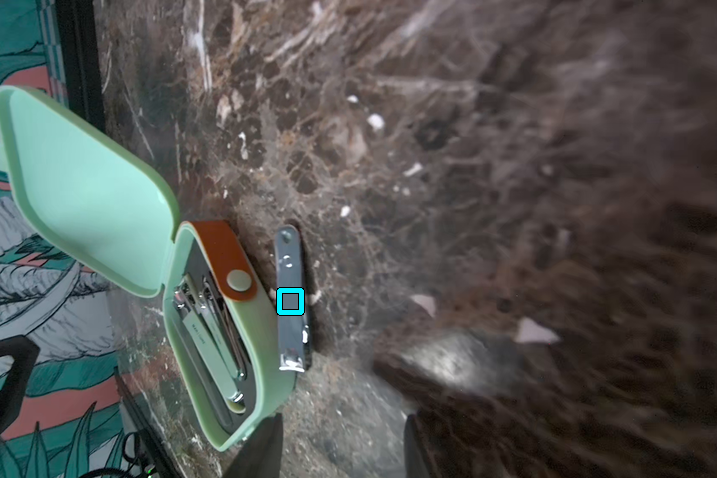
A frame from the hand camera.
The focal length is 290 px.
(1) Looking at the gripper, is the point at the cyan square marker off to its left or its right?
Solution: left
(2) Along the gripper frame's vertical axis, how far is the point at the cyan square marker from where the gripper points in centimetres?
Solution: up: 1.8 centimetres
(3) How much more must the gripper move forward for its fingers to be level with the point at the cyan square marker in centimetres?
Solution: 4.1 centimetres
